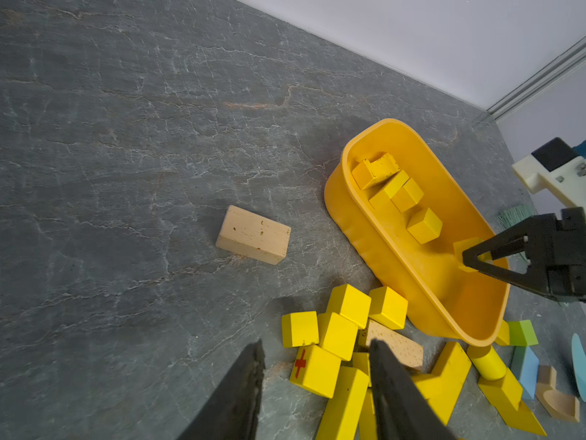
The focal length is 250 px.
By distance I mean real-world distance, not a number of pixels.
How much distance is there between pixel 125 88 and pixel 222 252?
0.593 ft

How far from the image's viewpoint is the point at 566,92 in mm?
532

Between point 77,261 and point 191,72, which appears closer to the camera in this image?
point 77,261

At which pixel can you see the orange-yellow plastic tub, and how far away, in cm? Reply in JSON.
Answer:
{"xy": [367, 235], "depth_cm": 24.9}

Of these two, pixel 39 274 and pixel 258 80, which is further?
pixel 258 80

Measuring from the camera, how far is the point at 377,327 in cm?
24.9

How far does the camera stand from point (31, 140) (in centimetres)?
21.0

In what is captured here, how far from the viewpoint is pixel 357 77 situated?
0.429 m

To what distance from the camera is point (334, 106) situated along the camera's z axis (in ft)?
1.223

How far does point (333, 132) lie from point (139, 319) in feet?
0.980

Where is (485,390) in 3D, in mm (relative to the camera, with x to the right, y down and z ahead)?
(237, 197, 289)

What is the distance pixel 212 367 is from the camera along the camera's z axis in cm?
19.9

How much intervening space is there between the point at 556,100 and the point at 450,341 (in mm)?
656

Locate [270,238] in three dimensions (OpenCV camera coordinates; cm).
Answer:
(-1.9, 1.5, 22.4)

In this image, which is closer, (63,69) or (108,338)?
(108,338)

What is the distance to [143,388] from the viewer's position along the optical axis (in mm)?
181

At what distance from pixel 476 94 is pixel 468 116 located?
9.2cm

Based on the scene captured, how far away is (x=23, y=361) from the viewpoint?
166mm
